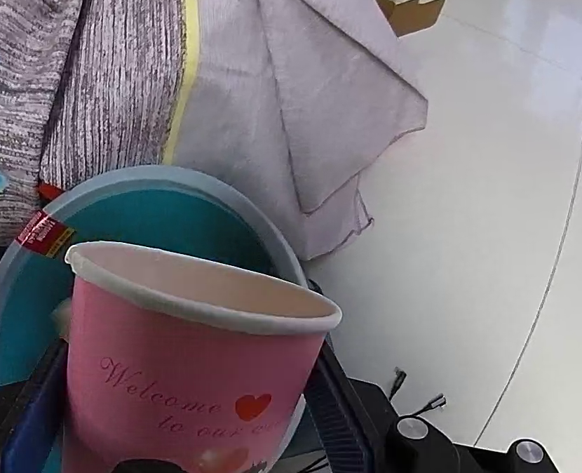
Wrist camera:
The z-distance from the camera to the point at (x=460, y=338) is 0.610 m.
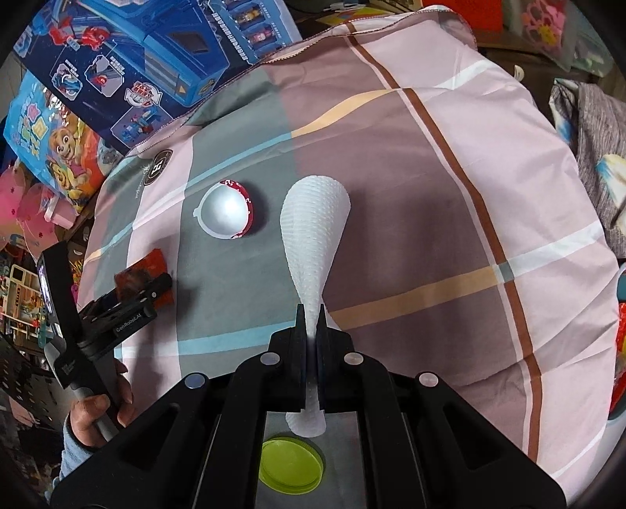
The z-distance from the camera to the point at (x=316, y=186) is 0.134 m.
